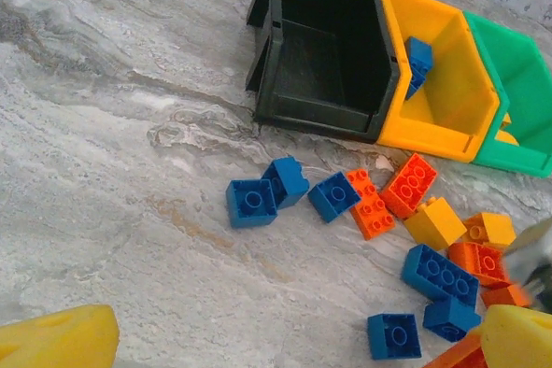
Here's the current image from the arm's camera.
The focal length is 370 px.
Would lifting the blue brick at pixel (x=392, y=332) straight up in the picture leave it on the left side of the image? -> no
Would a gripper nudging the blue brick at pixel (x=392, y=332) straight to the image's vertical midline push it right or left? -> left
